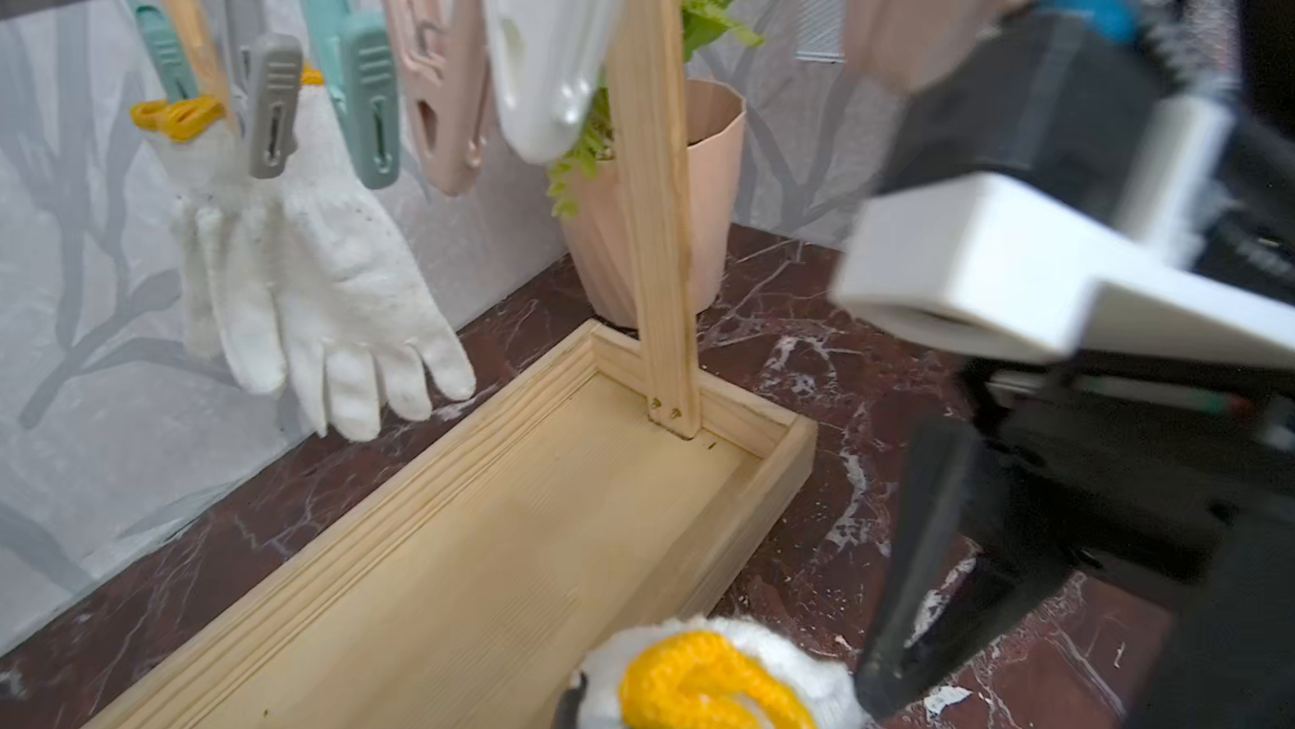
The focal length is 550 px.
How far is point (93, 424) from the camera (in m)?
0.46
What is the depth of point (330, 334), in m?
0.30
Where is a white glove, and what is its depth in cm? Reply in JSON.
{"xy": [359, 312], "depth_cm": 29.0}
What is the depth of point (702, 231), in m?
0.52
